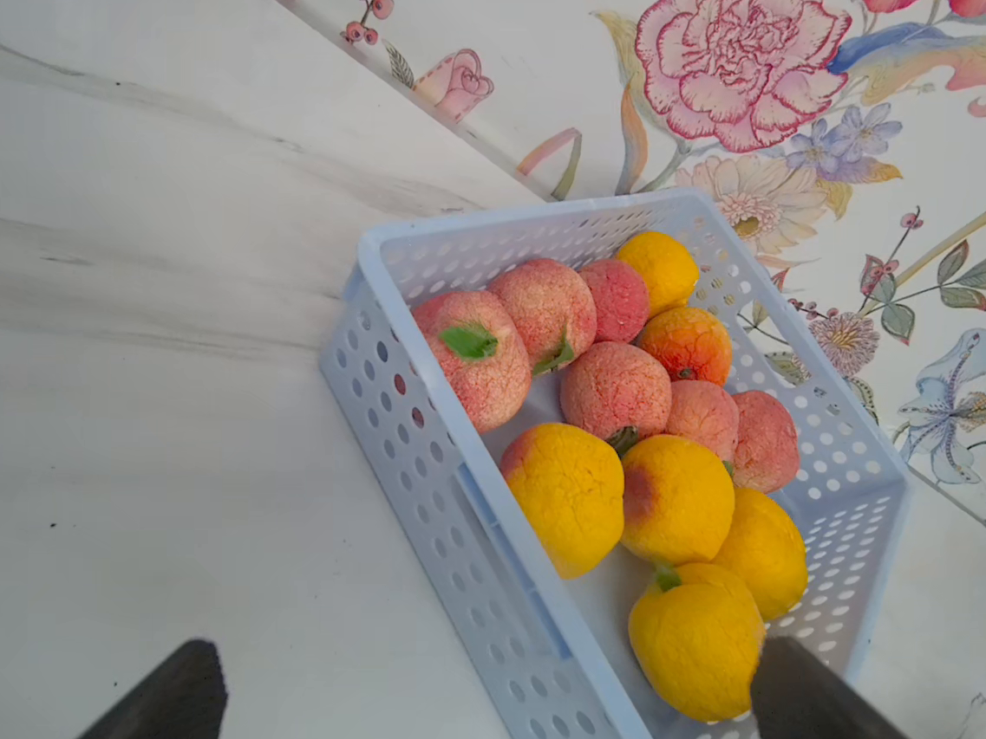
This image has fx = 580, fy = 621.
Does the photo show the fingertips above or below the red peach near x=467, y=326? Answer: below
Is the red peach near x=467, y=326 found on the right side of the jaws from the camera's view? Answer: no
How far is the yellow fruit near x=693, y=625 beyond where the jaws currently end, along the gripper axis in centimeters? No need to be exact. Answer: around 11 centimeters
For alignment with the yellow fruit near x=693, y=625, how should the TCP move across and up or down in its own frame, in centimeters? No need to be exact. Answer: right 9 centimeters / down 13 centimeters
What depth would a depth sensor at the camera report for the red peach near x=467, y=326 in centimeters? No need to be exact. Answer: around 25 centimeters
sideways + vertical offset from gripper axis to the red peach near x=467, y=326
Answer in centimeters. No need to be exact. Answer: left 1 centimeter / down 2 centimeters
